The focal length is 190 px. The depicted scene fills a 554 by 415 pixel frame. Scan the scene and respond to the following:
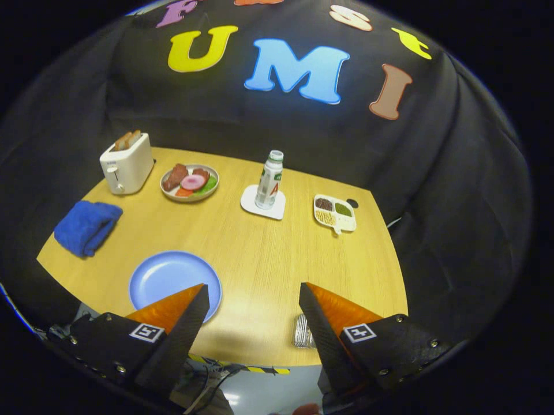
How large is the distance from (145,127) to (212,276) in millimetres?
845

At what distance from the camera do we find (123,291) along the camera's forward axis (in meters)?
0.279

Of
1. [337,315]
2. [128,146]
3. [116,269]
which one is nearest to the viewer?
[337,315]

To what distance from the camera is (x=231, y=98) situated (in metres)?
0.567

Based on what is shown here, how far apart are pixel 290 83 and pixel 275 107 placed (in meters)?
0.119

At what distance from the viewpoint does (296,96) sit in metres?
0.540

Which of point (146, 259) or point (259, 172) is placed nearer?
point (146, 259)

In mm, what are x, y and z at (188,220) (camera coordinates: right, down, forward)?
(-244, 40, 485)

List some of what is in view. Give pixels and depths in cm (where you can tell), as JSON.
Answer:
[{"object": "bottle", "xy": [270, 180], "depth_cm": 49.5}, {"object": "round blue plate", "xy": [167, 277], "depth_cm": 33.5}, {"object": "divided white tray", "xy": [334, 214], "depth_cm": 59.8}, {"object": "wooden table", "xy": [254, 253], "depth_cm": 44.8}, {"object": "white toaster", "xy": [126, 164], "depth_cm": 42.2}, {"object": "wire cutlery holder", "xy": [302, 332]}]

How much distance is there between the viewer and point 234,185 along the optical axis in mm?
638

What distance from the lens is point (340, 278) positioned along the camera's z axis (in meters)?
0.432

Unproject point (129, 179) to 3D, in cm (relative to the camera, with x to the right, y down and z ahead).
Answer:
(-46.0, -10.9, 45.8)

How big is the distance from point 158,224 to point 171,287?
0.219 meters

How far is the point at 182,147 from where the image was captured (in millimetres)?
754

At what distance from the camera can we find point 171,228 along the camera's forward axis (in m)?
0.451

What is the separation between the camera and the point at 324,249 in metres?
0.496

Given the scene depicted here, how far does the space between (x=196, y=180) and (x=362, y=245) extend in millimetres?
579

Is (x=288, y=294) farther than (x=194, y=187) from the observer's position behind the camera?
No
